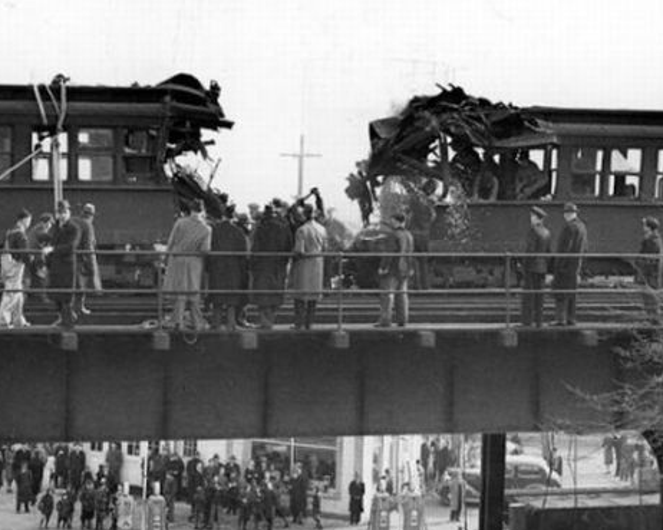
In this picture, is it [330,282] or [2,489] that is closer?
[330,282]

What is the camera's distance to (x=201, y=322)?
17840 millimetres

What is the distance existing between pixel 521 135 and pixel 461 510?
14996 millimetres

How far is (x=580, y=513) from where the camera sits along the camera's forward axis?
26.0m

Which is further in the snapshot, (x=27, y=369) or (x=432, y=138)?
(x=432, y=138)

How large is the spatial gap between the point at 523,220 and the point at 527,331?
9.08 metres

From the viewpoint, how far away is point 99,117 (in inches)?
1000

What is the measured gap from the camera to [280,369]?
60.1 feet

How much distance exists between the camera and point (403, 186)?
27.9m

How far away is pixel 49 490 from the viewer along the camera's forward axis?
117 feet

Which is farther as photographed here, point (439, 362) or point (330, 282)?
point (330, 282)

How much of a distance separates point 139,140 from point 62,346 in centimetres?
968

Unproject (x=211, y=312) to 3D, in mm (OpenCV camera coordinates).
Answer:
(-1608, 636, 18730)

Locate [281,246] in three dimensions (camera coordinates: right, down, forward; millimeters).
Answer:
(-656, -247, 18504)

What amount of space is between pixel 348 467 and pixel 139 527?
24.5 ft

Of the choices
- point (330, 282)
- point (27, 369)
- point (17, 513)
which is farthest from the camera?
point (17, 513)

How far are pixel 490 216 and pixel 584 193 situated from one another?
2265 mm

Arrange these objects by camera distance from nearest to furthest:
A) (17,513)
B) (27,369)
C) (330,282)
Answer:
1. (27,369)
2. (330,282)
3. (17,513)

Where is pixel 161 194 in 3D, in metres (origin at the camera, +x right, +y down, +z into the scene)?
(-3.13, -1.29, 25.65)

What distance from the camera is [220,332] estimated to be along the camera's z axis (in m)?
17.6

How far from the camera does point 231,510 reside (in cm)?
3694

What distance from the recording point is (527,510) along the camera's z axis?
25.9m

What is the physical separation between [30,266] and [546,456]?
2559cm
